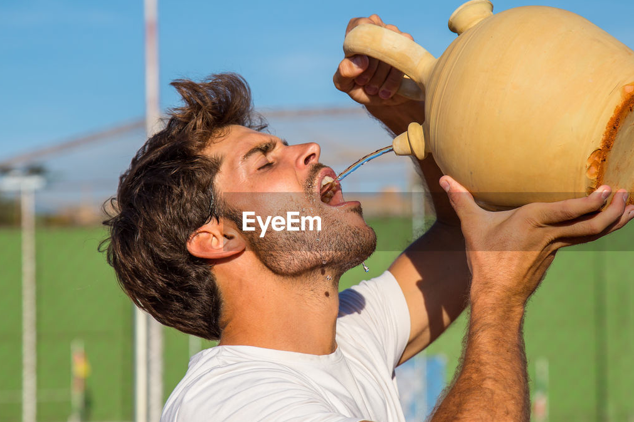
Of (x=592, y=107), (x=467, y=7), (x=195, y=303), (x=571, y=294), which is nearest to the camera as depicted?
(x=592, y=107)

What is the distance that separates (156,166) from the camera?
1731 mm

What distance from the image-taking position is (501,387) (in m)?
1.12

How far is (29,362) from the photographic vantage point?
791 centimetres

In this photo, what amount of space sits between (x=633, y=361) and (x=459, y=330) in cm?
199

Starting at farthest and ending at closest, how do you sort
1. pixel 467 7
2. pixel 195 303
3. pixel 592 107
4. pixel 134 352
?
pixel 134 352, pixel 195 303, pixel 467 7, pixel 592 107

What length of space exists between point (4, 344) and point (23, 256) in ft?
3.67

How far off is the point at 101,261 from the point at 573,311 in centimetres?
550

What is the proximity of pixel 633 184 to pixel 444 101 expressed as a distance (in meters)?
0.38

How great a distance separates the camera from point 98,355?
862 centimetres

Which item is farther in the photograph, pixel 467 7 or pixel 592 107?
pixel 467 7

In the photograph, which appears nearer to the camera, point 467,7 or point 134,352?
point 467,7

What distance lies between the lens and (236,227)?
5.20 feet

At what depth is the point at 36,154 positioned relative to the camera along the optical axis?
34.7 ft

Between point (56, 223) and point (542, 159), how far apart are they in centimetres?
896

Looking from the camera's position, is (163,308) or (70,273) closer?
(163,308)

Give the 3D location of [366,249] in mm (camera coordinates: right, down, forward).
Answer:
(112, 87, 1608)

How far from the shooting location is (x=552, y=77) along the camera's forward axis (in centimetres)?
118

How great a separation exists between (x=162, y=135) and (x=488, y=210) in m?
0.88

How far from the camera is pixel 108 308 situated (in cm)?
874

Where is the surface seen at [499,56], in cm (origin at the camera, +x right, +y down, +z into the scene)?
(31, -27, 122)

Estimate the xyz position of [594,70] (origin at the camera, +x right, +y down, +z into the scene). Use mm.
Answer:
(461, -234, 1174)

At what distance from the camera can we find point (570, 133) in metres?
1.16
